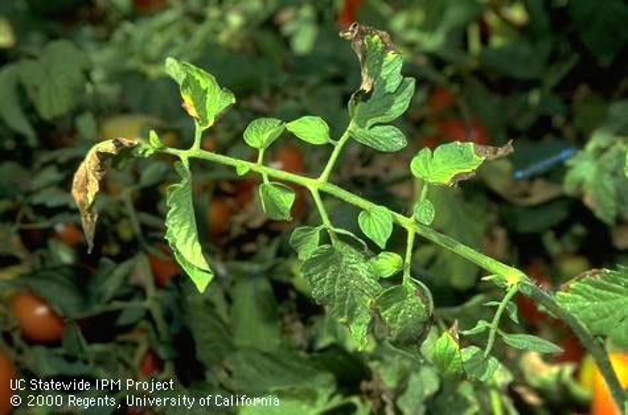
Work out how long the green leaflet at column 185, row 230 is.
=> around 7.3 cm
Give me the range from the camera to the wilted leaf at column 93, row 181.
=> around 97.7 cm
Which one is deeper in the image, the green leaflet at column 185, row 230 or the red tomato fruit at column 37, row 317?
=> the red tomato fruit
